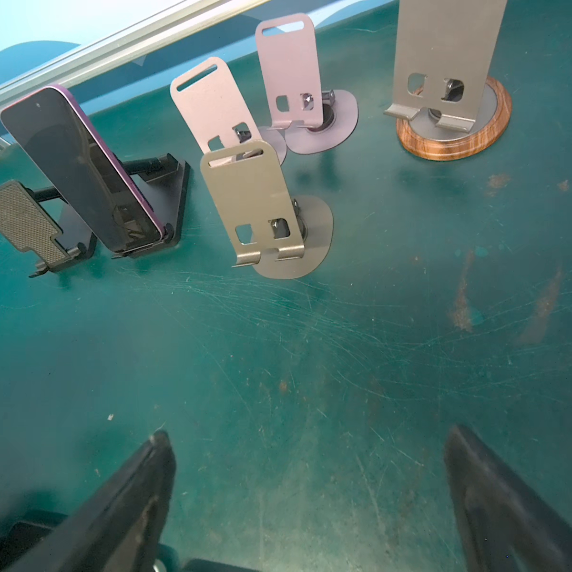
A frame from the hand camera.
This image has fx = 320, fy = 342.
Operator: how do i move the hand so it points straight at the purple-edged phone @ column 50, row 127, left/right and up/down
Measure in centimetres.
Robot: 20.8 cm to the left; 6.1 cm up
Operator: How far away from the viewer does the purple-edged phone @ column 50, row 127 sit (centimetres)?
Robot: 26.8 cm
